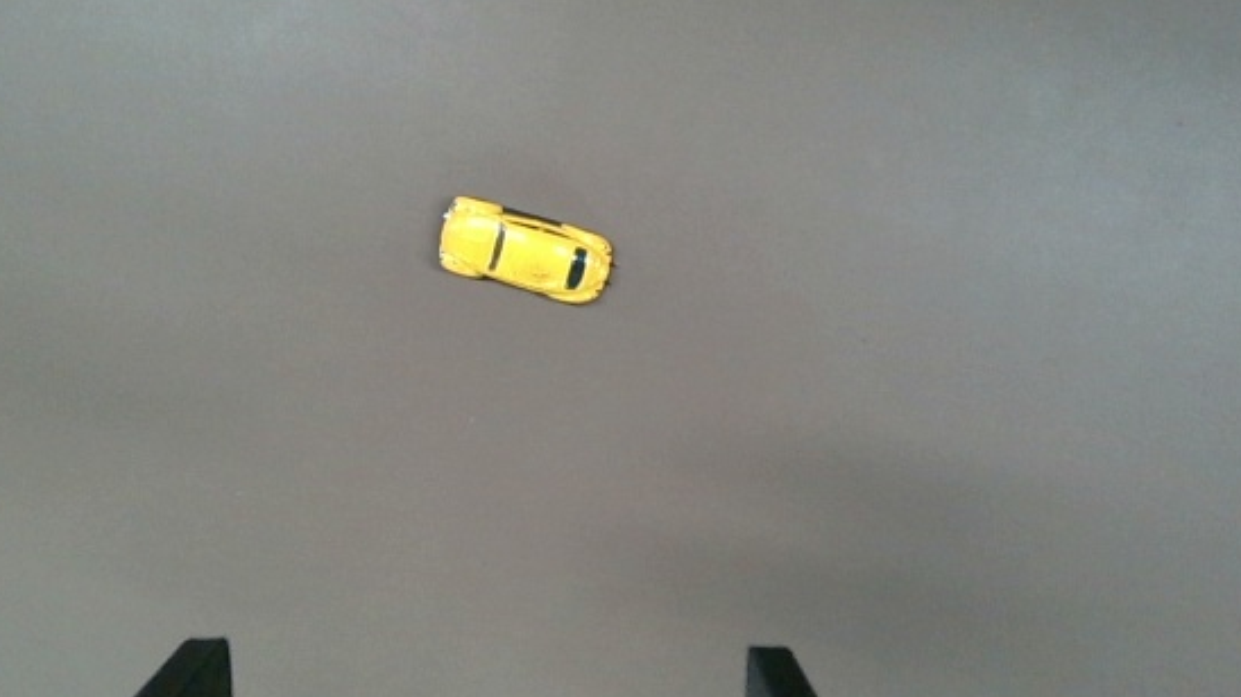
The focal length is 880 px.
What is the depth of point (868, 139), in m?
0.543
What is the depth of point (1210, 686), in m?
0.599
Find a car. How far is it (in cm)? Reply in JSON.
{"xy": [526, 250], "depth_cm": 52.7}
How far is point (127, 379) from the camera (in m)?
0.587
